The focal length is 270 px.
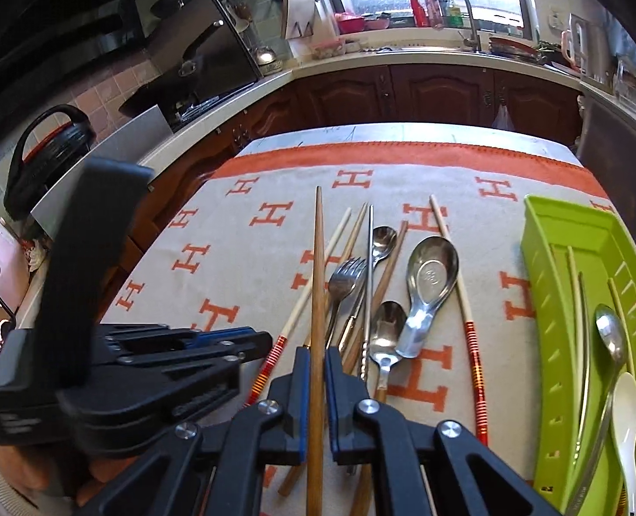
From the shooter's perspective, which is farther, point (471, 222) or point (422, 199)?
point (422, 199)

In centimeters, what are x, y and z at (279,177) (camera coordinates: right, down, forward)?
(-5.5, -11.9, 37.7)

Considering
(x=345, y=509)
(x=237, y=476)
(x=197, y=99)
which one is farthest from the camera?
(x=197, y=99)

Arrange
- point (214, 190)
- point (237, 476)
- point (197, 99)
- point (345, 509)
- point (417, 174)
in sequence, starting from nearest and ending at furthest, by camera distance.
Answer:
1. point (237, 476)
2. point (345, 509)
3. point (417, 174)
4. point (214, 190)
5. point (197, 99)

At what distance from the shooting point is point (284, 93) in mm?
815

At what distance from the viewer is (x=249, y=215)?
32.8 cm

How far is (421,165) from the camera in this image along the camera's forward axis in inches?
12.28

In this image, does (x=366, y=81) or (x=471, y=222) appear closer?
(x=471, y=222)

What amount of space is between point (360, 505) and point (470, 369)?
10.8 centimetres

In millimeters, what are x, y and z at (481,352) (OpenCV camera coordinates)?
(109, 60, 145)

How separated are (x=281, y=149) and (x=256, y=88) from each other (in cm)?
37.3

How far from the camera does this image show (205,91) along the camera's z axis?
0.819m

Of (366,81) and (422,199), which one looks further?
(366,81)

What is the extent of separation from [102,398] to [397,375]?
0.158m

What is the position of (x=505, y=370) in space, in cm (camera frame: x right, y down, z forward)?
(12.3, 7.0, 13.1)

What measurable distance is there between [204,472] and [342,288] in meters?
0.153

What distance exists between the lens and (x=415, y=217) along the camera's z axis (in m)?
0.248

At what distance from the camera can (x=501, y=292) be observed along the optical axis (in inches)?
6.66

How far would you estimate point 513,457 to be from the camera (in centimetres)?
9.1

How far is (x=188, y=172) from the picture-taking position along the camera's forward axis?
51.4cm

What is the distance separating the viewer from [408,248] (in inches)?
8.79

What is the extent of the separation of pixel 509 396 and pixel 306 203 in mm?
277

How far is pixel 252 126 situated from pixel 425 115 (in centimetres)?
59.6
